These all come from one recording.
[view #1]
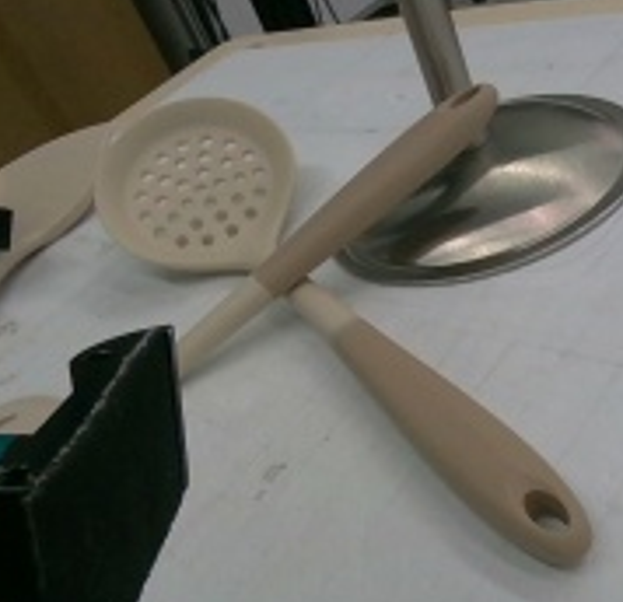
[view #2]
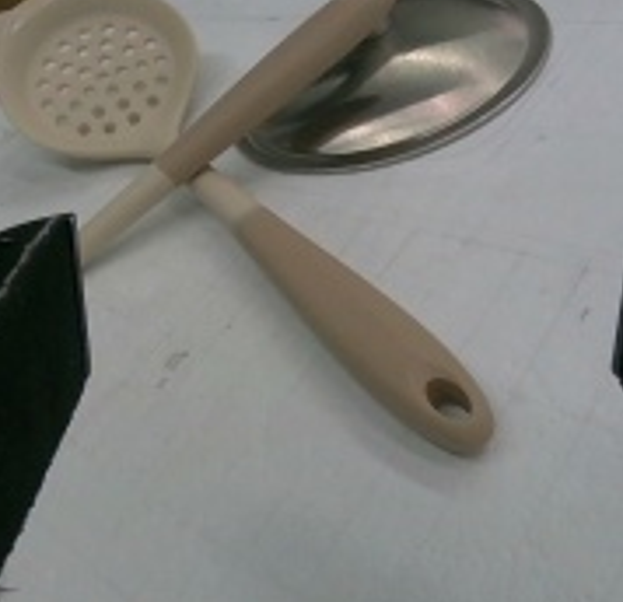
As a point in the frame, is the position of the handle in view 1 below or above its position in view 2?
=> Below.
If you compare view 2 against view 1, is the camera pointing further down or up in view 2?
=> Down.
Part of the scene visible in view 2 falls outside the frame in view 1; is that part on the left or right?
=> Right.
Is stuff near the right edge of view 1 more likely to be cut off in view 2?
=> No.
